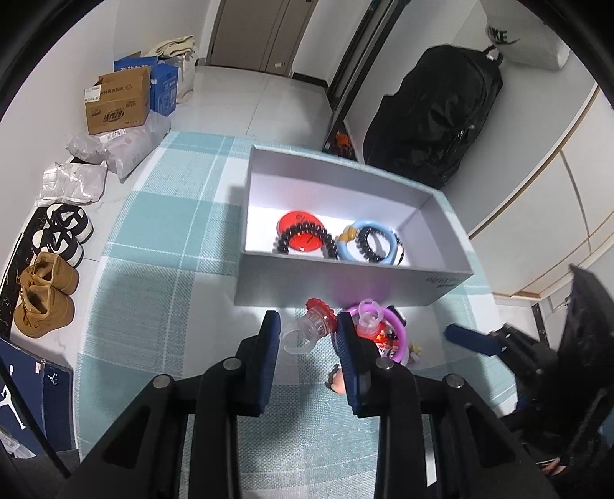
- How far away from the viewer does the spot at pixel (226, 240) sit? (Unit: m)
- Maybe 0.176 meters.
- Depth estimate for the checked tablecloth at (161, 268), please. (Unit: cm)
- It's 14.4 centimeters away.
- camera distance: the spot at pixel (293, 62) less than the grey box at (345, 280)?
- No.
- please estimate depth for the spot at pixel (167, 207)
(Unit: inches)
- Looks like 6.8 inches.
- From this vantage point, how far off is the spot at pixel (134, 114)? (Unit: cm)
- 58.2 centimeters from the camera.
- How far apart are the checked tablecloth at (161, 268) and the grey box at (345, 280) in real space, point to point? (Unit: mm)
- About 125 millimeters apart.
